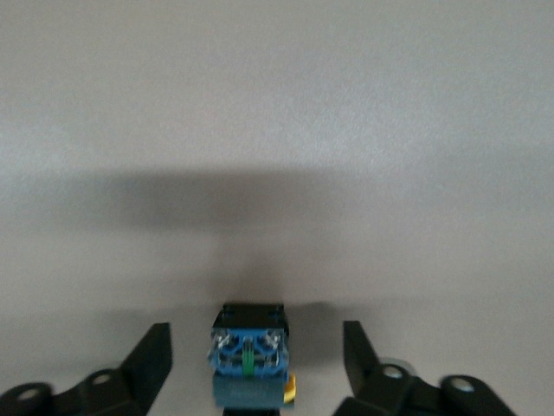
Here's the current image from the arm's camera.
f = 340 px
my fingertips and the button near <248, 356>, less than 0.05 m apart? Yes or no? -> Yes
